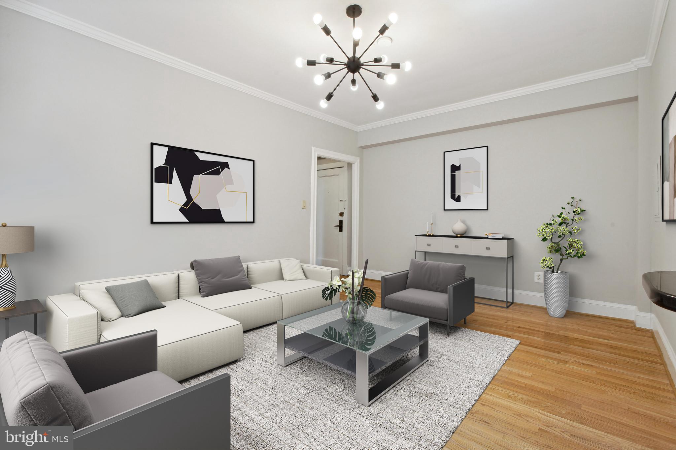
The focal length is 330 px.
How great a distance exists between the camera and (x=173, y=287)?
3336 millimetres

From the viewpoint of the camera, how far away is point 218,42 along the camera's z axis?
3152 millimetres

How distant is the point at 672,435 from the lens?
179cm

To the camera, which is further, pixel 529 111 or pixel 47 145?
pixel 529 111

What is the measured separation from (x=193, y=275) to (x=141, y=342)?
5.96 feet

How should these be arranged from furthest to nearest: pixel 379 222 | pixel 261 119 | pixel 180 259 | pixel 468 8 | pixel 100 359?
1. pixel 379 222
2. pixel 261 119
3. pixel 180 259
4. pixel 468 8
5. pixel 100 359

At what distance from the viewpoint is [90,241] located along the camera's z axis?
3002 millimetres

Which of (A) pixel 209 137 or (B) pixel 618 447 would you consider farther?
(A) pixel 209 137

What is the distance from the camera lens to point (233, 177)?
408cm

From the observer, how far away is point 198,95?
12.3 feet

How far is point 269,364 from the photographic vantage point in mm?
2604

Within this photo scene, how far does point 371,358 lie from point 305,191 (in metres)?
3.15

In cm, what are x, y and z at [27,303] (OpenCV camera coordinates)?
(-246, 62, 259)

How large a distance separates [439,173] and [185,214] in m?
3.72

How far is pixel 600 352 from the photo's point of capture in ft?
9.40

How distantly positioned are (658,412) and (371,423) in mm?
1761

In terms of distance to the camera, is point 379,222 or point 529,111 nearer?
point 529,111

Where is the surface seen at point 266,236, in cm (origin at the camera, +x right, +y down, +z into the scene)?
(-99, 16, 450)

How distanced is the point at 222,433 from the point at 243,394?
36.6 inches

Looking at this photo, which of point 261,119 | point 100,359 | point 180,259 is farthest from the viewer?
point 261,119

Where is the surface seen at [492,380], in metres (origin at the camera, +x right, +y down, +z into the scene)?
(1.13, 1.14, 2.38)

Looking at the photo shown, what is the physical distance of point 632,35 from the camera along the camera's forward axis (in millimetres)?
2977

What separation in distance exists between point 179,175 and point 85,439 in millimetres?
3036
